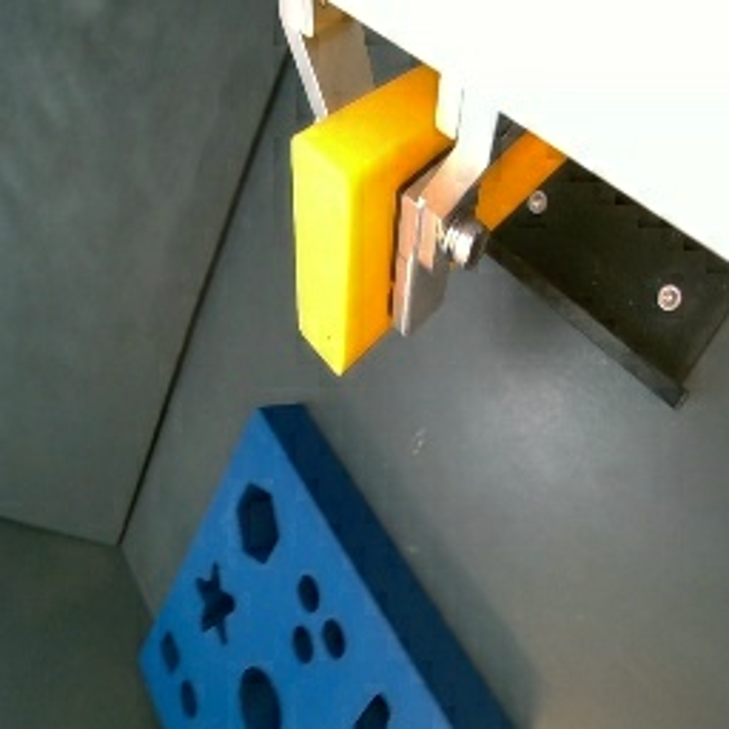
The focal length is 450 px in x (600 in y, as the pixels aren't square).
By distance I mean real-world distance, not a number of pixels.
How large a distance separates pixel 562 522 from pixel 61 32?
0.434m

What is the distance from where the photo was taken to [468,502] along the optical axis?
281 mm

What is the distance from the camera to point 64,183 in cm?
36.9

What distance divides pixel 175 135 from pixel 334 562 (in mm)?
288

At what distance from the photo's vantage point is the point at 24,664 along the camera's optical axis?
400 mm

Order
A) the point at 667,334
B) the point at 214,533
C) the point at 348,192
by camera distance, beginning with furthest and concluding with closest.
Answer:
the point at 214,533 → the point at 667,334 → the point at 348,192

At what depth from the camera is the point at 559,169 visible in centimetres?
24.7

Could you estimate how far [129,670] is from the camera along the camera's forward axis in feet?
1.410

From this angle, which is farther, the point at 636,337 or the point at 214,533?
the point at 214,533

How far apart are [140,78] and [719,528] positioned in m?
0.438

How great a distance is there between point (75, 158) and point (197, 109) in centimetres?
10.6

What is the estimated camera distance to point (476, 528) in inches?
10.96

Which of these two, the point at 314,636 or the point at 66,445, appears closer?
the point at 314,636

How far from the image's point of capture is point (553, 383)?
0.255 metres

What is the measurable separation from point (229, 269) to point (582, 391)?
0.982 feet

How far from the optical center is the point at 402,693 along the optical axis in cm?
25.0

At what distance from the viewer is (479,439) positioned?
0.912 ft

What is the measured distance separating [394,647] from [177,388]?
29.8cm

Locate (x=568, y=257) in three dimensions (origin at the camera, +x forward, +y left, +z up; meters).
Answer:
(0.244, -0.117, 0.045)

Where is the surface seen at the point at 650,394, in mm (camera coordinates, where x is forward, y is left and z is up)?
(229, -152, -11)

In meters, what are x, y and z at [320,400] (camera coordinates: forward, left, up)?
(0.348, 0.028, -0.019)

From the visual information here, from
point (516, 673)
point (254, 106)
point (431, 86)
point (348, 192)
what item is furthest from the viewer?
point (254, 106)

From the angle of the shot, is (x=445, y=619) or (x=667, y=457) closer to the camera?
(x=667, y=457)
